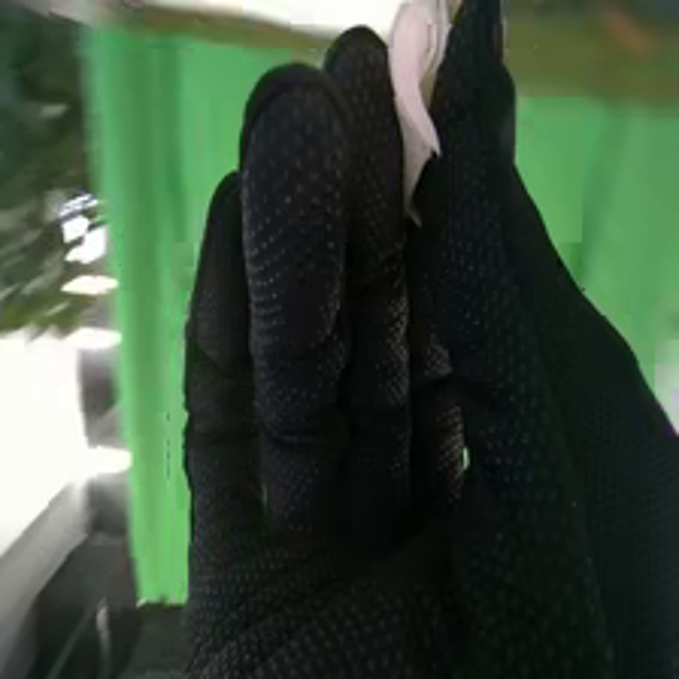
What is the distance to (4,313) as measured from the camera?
2245 millimetres

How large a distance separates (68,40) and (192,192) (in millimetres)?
1843

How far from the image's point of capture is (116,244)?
107.7 centimetres

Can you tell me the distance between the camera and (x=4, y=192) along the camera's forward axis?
2.13 m

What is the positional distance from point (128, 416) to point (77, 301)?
182.0 centimetres

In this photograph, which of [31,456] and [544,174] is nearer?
[544,174]

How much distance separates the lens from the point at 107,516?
3.33m

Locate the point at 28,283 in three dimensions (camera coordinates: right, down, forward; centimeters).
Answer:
(-214.0, -20.7, 231.3)

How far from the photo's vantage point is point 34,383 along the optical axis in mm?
2636

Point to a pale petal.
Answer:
(410, 92)

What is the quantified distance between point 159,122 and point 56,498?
9.474ft

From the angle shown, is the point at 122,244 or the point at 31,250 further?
the point at 31,250

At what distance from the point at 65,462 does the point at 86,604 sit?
74.0 centimetres

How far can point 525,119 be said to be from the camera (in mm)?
1042

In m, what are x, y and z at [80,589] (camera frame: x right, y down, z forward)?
(-2.208, 1.194, 2.853)

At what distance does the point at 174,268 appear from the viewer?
116.0 centimetres

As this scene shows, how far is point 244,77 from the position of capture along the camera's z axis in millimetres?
1079

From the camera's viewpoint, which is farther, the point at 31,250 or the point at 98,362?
the point at 98,362
